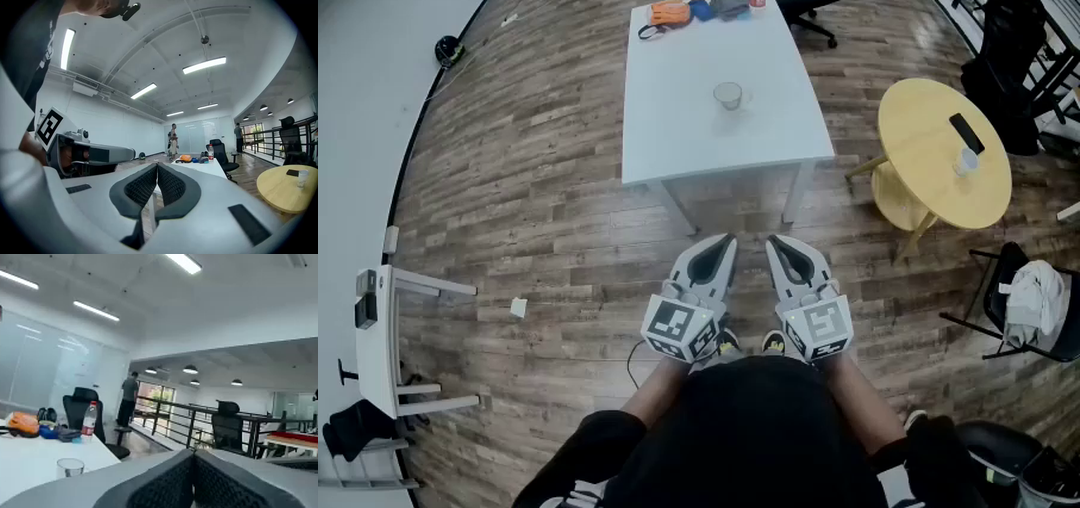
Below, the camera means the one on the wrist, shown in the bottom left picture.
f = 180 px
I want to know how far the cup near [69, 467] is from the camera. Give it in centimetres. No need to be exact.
49 cm from the camera.

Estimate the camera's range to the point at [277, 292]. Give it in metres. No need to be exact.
About 2.25 m.

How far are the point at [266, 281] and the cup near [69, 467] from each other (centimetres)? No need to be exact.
That's roughly 345 cm.

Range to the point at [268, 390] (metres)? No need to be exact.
It's roughly 4.46 m from the lens.

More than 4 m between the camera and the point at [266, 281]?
No.

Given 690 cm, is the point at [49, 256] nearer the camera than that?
Yes.

